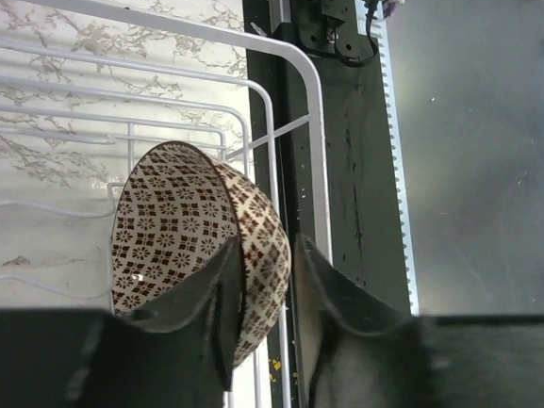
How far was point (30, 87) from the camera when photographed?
0.743 ft

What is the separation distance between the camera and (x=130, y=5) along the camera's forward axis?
263 mm

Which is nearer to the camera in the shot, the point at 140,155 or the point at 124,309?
the point at 124,309

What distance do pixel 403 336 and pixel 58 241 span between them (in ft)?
0.773

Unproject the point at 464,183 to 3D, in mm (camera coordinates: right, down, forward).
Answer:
(216, -23, 412)

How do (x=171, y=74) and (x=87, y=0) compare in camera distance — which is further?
(x=171, y=74)

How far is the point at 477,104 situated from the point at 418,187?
162 millimetres

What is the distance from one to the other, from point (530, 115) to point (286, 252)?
0.510 meters

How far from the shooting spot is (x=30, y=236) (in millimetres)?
217

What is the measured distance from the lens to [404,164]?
1.213 feet

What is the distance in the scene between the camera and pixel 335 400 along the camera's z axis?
0.066m

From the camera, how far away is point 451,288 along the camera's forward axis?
1.242 ft

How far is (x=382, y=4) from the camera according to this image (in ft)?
1.279

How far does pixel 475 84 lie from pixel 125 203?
0.437 m

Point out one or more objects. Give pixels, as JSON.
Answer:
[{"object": "round net-patterned bowl", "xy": [177, 239]}]

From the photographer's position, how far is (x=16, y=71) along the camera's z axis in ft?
0.735

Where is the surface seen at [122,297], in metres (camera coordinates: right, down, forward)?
(-0.083, 0.052, 0.205)

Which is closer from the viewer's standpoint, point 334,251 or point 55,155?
point 55,155
